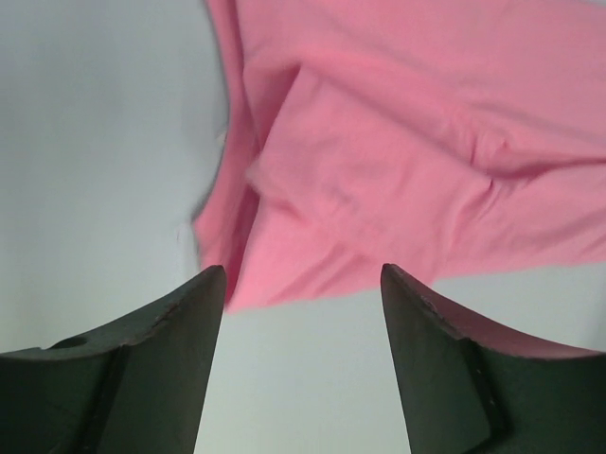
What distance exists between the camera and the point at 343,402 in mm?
332

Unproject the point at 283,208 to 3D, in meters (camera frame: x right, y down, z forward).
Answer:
(-0.016, -0.010, 0.226)

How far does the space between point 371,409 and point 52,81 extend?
1.146ft

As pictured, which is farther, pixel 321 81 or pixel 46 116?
pixel 321 81

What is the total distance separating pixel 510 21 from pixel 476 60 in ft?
0.122

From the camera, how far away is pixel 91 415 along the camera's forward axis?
62mm

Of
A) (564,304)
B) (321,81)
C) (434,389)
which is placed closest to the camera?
(434,389)

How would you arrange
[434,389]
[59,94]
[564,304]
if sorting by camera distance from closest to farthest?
[434,389]
[59,94]
[564,304]

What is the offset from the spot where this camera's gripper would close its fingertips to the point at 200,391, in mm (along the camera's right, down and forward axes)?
(-33, 35, -32)

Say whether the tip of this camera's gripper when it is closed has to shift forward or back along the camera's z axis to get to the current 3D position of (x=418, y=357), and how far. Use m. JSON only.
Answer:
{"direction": "back", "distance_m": 0.044}

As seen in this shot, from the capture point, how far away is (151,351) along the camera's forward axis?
8.0cm

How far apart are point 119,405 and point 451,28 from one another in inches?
11.16

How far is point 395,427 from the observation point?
1.205ft

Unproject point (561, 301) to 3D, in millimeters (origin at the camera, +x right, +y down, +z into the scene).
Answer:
(268, 82, 398)

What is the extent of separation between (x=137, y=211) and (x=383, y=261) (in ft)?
0.568

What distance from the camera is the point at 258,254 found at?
0.761 feet

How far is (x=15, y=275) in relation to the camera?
21.5cm

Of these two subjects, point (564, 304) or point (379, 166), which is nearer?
point (379, 166)

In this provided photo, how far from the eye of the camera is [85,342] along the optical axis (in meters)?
0.074

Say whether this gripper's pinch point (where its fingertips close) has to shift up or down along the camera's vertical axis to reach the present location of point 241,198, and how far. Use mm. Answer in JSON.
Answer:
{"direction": "up", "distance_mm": 35}

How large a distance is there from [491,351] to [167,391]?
2.88 inches

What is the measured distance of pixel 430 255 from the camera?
29.9 centimetres

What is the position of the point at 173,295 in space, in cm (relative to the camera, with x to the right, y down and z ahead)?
(-4.0, 2.1, 11.0)

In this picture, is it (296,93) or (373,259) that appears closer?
(296,93)

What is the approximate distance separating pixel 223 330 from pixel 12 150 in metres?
0.168

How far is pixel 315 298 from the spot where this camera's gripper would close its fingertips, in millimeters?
131

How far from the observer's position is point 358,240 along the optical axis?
264mm
